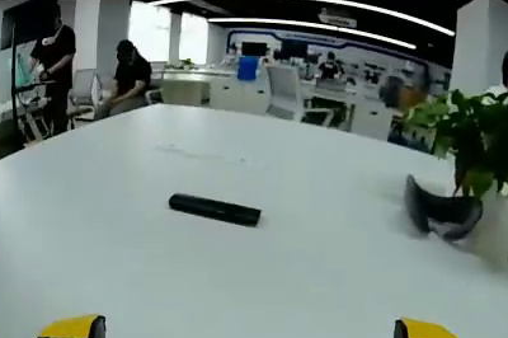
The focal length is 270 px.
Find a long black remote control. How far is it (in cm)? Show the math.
Position in the image: (224, 211)
Endpoints: (170, 199), (258, 219)
Apparent size = sqrt((258 - 170)^2 + (219 - 199)^2) = 90 px
Actual size ≈ 14.9 cm
Distance from the camera = focal length * actual size / apparent size = 270 * 14.9 / 90 = 44.7 cm
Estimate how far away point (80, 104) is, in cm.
245.5
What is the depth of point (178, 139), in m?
0.77
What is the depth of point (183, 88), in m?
3.07
